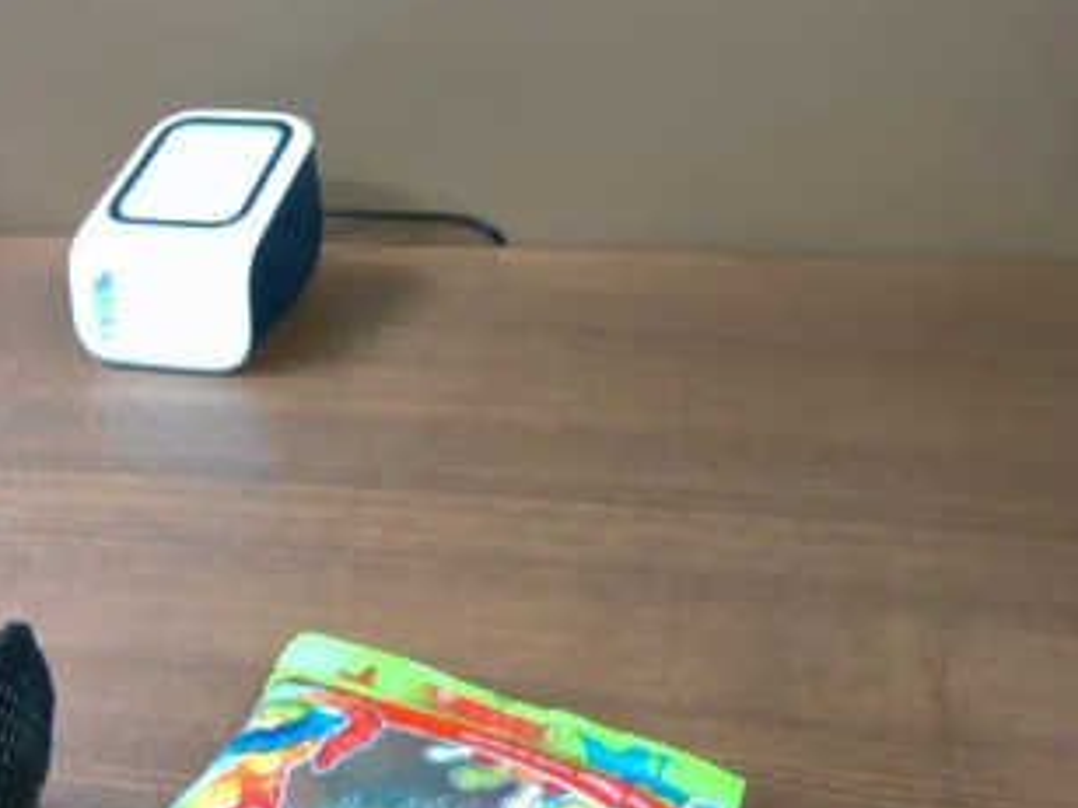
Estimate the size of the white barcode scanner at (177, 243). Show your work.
True span ≈ 11.0 cm
Endpoints: (75, 243), (320, 243)
Span in the image = 320 - 75 = 245 px
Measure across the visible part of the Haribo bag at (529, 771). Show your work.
True span ≈ 12.5 cm
Endpoints: (208, 771), (722, 771)
Span in the image = 722 - 208 = 514 px
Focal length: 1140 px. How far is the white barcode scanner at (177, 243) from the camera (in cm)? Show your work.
Distance = focal length × true span / span in the image = 1140 × 11.0 / 245 = 51.2 cm
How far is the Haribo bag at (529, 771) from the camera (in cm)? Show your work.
Distance = focal length × true span / span in the image = 1140 × 12.5 / 514 = 27.7 cm
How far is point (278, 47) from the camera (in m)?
0.61
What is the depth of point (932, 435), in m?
0.46
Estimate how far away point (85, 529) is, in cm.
41.6
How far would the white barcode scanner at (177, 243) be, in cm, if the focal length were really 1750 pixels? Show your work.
Distance = focal length × true span / span in the image = 1750 × 11.0 / 245 = 78.6 cm
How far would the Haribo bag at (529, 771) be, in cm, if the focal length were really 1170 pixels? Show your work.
Distance = focal length × true span / span in the image = 1170 × 12.5 / 514 = 28.5 cm
